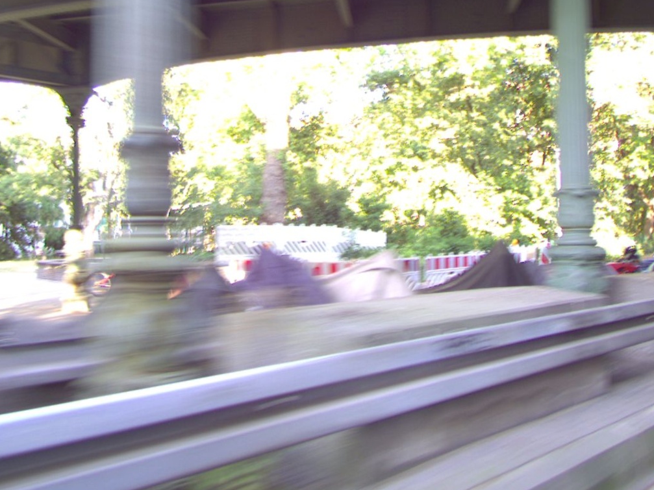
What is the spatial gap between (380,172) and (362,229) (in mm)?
6110

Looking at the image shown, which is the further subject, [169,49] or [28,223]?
[28,223]

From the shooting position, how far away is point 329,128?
139 feet

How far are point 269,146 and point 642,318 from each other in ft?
51.3

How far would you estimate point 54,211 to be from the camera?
2239 inches

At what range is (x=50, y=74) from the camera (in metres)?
13.1

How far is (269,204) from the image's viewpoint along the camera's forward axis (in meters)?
19.6

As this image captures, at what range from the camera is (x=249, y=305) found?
5.09 meters

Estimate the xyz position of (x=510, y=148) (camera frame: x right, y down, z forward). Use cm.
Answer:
(796, -410, 2919)

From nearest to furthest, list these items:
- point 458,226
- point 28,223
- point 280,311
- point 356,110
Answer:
point 280,311 → point 458,226 → point 356,110 → point 28,223

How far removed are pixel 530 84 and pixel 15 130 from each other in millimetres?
31784

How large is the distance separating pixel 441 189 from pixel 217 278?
2036 cm

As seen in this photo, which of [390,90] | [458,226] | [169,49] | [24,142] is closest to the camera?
[169,49]

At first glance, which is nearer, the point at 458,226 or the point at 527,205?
the point at 458,226

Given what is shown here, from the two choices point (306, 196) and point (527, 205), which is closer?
point (306, 196)

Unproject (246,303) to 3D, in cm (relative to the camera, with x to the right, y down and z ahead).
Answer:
(-64, 44, 506)

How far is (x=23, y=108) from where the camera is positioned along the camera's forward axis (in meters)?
46.6

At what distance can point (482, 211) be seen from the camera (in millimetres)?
26705

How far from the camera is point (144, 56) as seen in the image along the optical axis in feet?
8.20

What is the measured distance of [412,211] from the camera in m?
24.3

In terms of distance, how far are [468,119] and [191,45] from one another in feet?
94.5

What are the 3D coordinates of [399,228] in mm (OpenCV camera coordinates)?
(2739, -640, 25174)

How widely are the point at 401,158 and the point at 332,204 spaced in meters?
3.54
